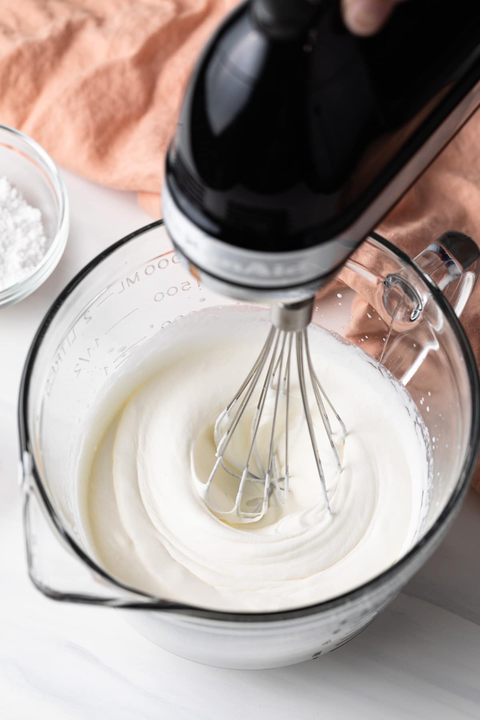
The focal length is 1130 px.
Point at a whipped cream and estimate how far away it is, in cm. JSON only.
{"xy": [182, 456], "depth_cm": 54.9}
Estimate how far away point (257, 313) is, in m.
0.594
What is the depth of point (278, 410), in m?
0.570
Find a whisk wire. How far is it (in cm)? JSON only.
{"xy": [241, 400], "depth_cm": 56.5}
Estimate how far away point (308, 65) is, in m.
0.350
